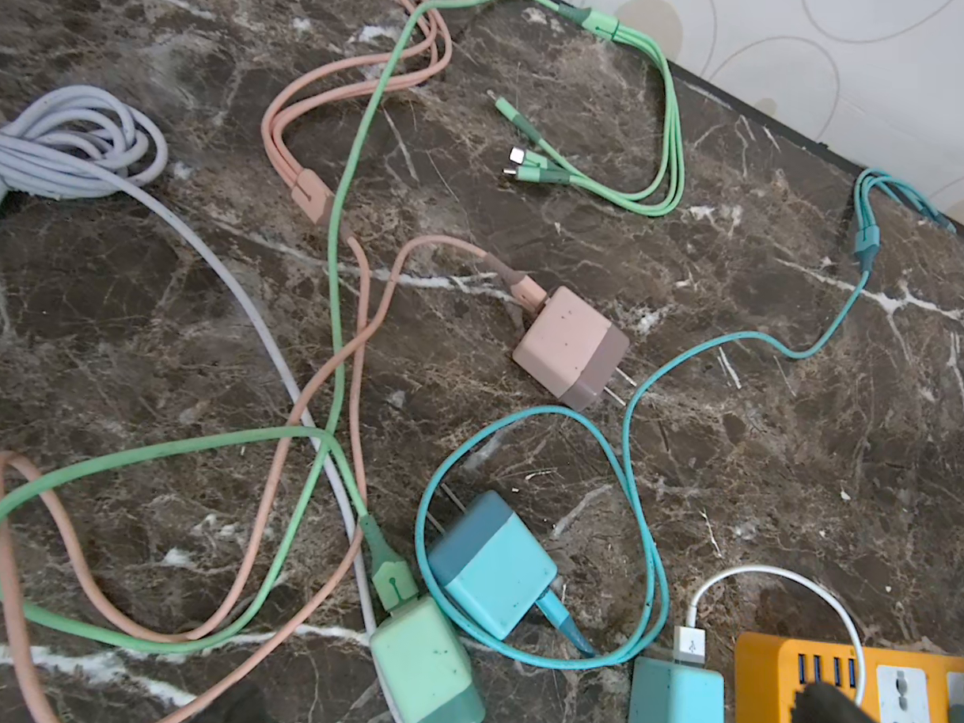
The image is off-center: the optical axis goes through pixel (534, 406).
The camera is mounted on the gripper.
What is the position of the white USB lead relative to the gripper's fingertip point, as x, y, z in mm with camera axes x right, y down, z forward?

(74, 49, 150)

